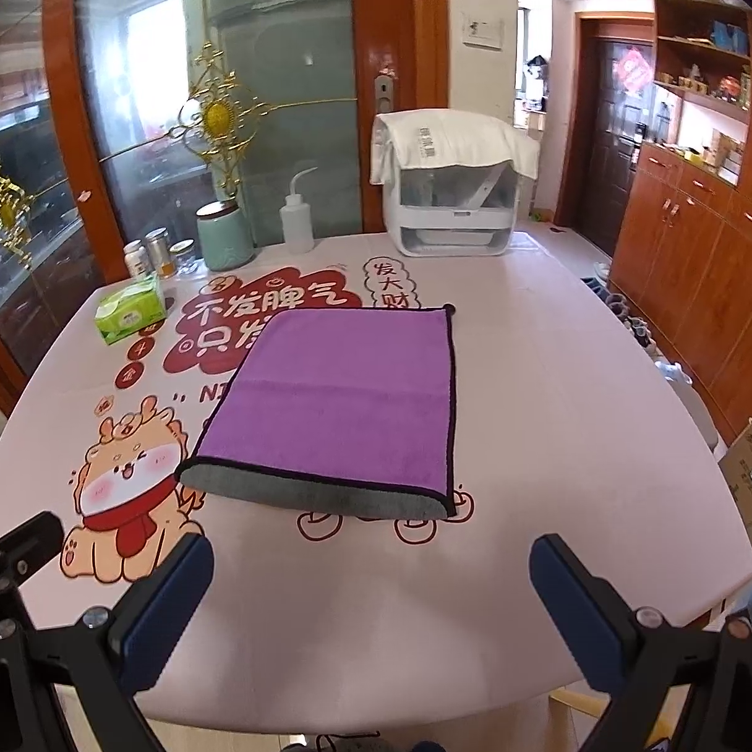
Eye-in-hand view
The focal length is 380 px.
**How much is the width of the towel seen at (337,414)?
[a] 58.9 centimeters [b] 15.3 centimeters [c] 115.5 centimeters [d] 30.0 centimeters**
[d] 30.0 centimeters

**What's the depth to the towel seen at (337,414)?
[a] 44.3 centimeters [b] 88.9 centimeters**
[a] 44.3 centimeters

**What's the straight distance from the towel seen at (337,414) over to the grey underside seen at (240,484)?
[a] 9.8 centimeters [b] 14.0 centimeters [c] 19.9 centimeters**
[b] 14.0 centimeters

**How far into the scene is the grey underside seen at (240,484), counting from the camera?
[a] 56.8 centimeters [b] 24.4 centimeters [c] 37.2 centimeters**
[c] 37.2 centimeters

